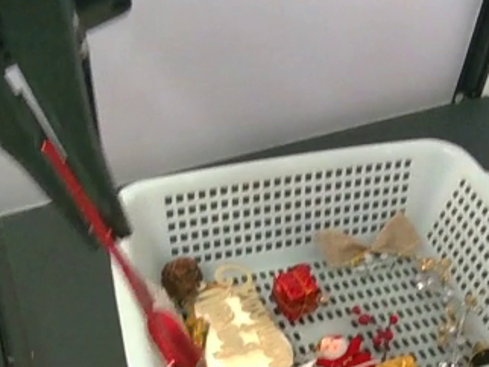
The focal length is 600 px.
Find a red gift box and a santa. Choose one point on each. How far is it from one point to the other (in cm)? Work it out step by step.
Red gift box: at (296, 293), depth ≈ 53.5 cm
Santa: at (340, 354), depth ≈ 51.3 cm
Offset across the image ≈ 6.3 cm
Depth offset = 53.5 - 51.3 = 2.2 cm
Straight-line distance = √(offset across the image² + depth offset²) = √(6.3² + 2.2²) = 6.7 cm
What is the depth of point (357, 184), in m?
0.590
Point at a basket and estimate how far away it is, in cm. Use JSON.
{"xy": [254, 214], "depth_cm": 57.6}
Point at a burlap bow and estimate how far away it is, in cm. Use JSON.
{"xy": [398, 240], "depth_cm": 61.6}
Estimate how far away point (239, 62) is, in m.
0.712
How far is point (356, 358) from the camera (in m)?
0.516
